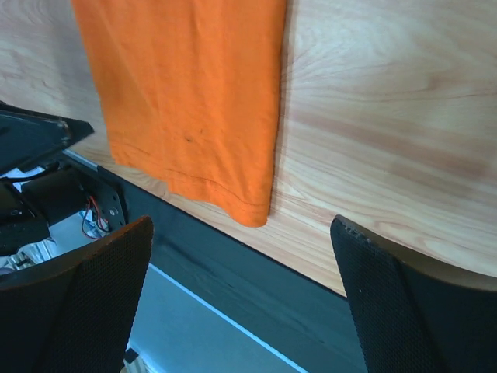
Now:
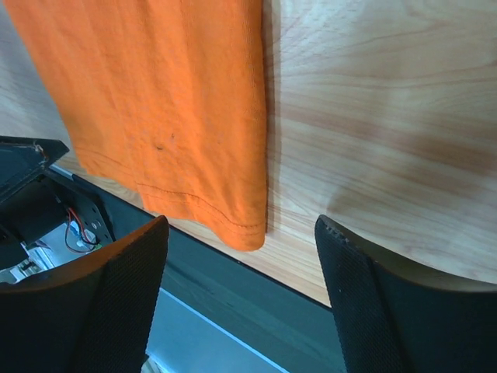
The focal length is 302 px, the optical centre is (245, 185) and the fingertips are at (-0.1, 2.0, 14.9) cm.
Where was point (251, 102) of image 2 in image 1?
[268, 106]
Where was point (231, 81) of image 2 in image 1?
[254, 90]
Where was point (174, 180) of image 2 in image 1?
[197, 167]
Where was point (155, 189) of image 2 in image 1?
[181, 174]
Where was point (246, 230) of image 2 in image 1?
[254, 208]
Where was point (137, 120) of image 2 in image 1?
[174, 117]
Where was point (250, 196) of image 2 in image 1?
[260, 180]
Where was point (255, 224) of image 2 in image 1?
[262, 203]
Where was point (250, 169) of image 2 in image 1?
[262, 158]
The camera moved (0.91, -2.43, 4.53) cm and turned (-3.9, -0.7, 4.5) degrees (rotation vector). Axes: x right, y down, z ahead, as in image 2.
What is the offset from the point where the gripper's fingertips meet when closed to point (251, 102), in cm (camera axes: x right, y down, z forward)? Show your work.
Match in image 1: (268, 106)
Lens distortion: small
Without the rotation = (268, 106) rotated by (3.9, 0.7, -4.5) degrees = (265, 82)
Shift in y = 82 − 102 = -20 px
Pixels from centre = 82 − 185 = -103 px
Depth = (focal length × move down − pixels from centre × move ahead) / shift = (302 × (-2.43) − (-103) × 4.53) / (-20) = (-733.86 − (-466.59)) / (-20) = -267.27 / (-20) = 13.4 cm
Right of the camera = (x − centre x) × depth / focal length = (251 − 245) × 13.4 / 302 = 0.3 cm
Down from the camera = (y − centre y) × depth / focal length = (102 − 185) × 13.4 / 302 = -3.7 cm
From the fingertips = (right, down, depth) − fingertips = (0.3, -3.7, 13.4) − (-0.1, 2.0, 14.9) = (0.4, -5.7, -1.5) cm
Between the fingers? no
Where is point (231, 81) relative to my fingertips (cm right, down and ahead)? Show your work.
Match in image 1: (254, 90)
Lens distortion: small, but there's too little parallax to triangulate reliably
Depth by eye ≈ 13.2 cm
Right of the camera = (x − centre x) × depth / focal length = (231 − 245) × 13.2 / 302 = -0.6 cm
Down from the camera = (y − centre y) × depth / focal length = (81 − 185) × 13.2 / 302 = -4.5 cm
From the fingertips = (right, down, depth) − fingertips = (-0.6, -4.5, 13.2) − (-0.1, 2.0, 14.9) = (-0.5, -6.5, -1.7) cm
Between the fingers? no
